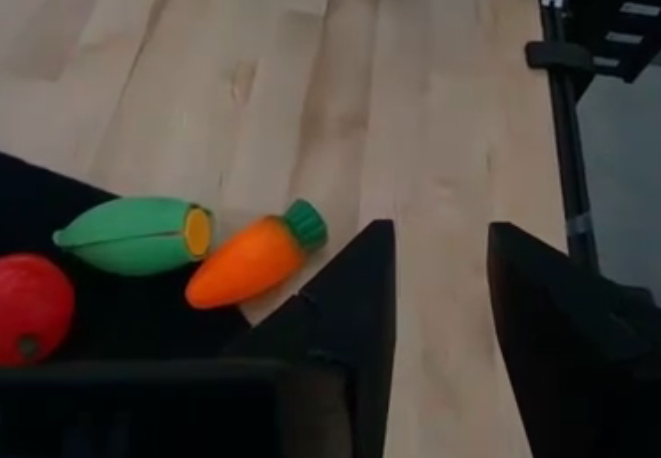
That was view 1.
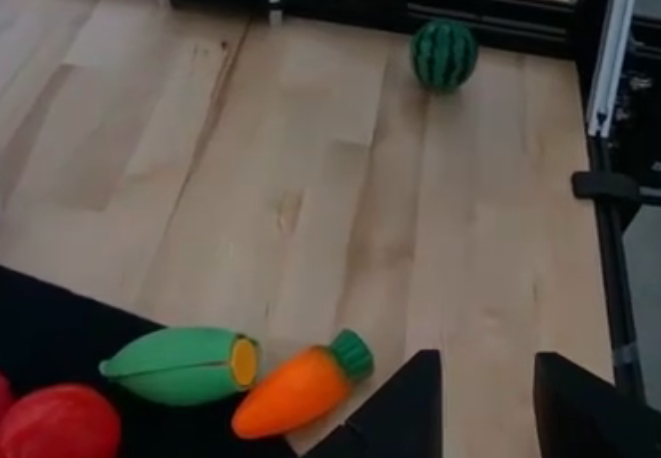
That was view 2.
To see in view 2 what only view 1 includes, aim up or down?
down
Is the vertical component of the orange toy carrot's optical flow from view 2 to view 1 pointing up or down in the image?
up
